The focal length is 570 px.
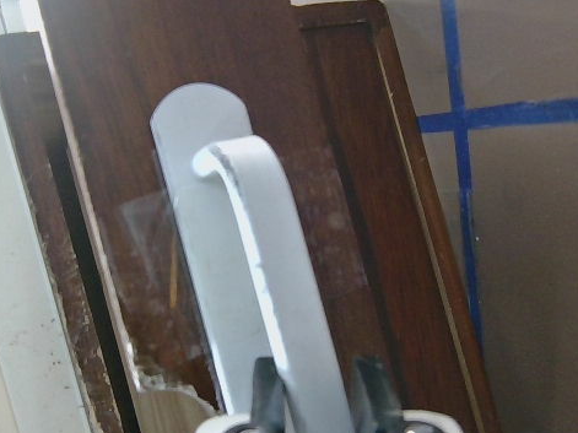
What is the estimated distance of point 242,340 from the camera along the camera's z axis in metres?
0.161

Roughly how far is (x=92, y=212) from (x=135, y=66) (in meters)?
0.047

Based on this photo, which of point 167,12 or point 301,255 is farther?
point 167,12

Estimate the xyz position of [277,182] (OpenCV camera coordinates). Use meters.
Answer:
(-0.003, -0.008, 0.141)

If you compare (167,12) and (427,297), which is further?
(427,297)

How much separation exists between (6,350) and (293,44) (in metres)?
0.171

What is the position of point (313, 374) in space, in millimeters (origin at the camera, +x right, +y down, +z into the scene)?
(6, 38, 136)

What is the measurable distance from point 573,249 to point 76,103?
0.691 ft

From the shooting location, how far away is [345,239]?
0.192 m

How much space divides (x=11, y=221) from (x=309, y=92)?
14.2 cm

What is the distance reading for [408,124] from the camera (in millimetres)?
321

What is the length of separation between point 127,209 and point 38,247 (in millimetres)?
99

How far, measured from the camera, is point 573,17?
0.749 feet

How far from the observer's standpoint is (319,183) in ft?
0.623

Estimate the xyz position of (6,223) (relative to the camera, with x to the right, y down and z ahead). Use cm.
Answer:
(-12.1, 0.3, 24.3)

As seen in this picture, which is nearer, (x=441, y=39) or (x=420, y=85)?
(x=441, y=39)

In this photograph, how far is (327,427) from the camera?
13.5cm

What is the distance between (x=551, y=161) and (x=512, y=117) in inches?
1.11

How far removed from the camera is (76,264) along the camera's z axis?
0.810ft

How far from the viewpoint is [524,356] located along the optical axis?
29.4 cm

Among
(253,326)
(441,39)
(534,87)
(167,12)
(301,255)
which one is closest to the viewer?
(301,255)

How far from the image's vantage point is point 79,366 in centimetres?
24.1

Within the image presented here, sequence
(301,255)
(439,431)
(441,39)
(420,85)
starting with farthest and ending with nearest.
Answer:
(420,85) > (441,39) > (301,255) > (439,431)
